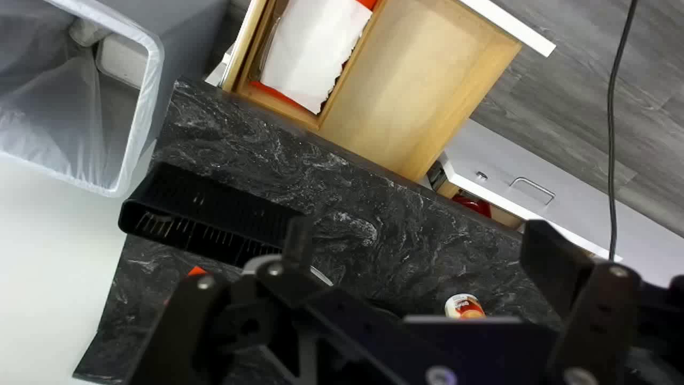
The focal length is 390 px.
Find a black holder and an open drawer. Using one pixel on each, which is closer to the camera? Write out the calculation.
Black holder: pixel (224, 202), depth ≈ 60.4 cm
Open drawer: pixel (417, 69), depth ≈ 68.9 cm
Compare the depths: 60.4 < 68.9
Answer: black holder
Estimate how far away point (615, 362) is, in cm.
7.3
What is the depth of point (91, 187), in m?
0.814
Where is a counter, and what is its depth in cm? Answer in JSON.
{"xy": [277, 144], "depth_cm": 60.2}
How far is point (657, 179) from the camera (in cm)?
167.6
